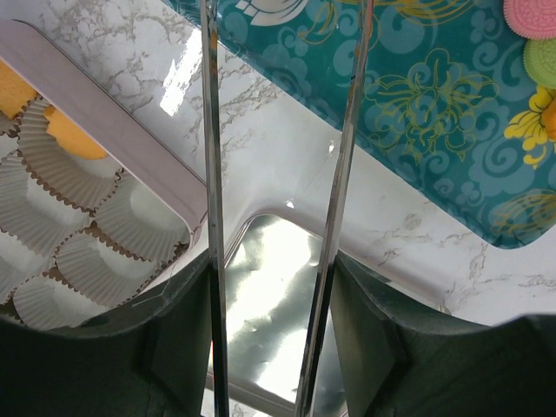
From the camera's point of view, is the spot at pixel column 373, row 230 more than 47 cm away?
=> No
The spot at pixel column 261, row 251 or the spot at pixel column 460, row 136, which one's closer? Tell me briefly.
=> Should be the spot at pixel column 460, row 136.
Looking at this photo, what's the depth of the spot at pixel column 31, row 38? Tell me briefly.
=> Somewhere near 20.0 cm.
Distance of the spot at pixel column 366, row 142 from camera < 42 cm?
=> Yes
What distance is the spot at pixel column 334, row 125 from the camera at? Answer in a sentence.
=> It's roughly 21.2 cm from the lens.
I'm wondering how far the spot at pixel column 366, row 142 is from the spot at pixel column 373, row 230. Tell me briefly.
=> Close to 7.2 cm.
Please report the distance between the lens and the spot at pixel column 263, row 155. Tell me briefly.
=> 23.9 cm, roughly.
